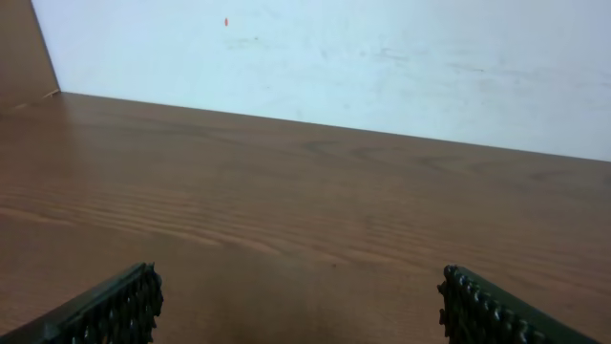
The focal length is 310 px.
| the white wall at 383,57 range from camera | 21 in. |
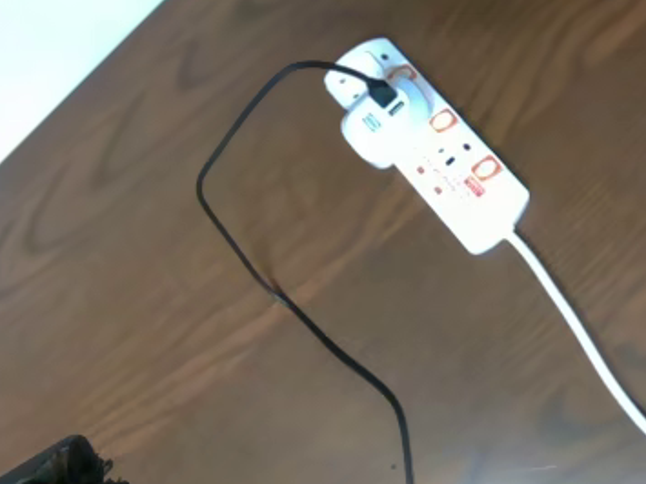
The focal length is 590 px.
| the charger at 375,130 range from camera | 18 in. |
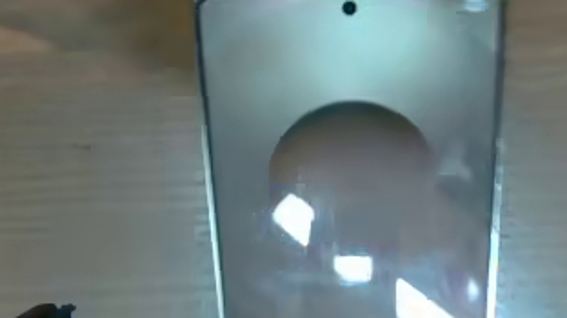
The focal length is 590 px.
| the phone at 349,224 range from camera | 6 in. |
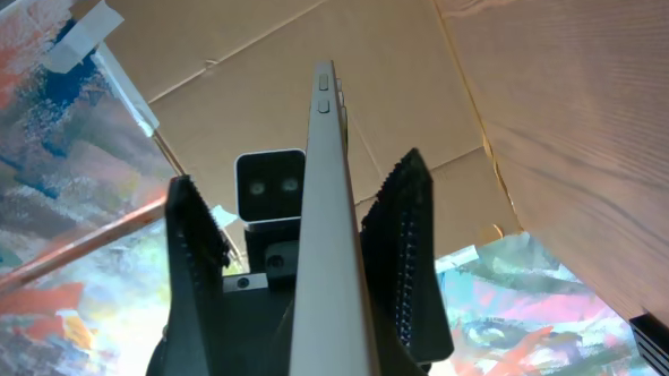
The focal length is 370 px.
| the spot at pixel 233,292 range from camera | 7 in. |
